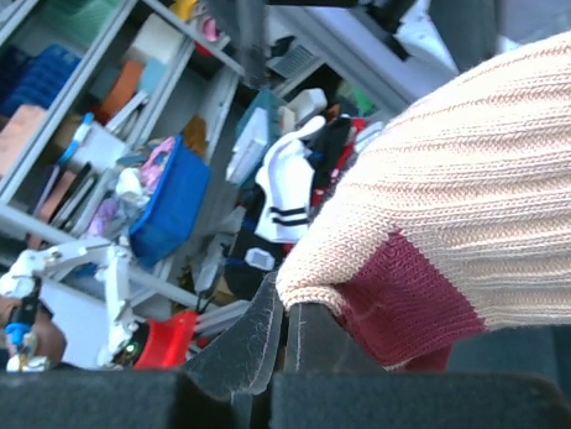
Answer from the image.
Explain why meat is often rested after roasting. Resting lets the juices redistribute, so less is lost when the meat is cut.
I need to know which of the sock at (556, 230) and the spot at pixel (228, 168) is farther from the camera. The spot at pixel (228, 168)
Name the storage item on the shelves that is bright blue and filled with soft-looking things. a plastic bin
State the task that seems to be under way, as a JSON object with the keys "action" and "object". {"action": "picking up", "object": "knitted sock"}
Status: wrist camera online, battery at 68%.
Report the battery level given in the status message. 68%
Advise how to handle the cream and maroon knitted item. Grip gently, avoid snagging the knit
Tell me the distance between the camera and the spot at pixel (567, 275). Roughly 4.3 inches
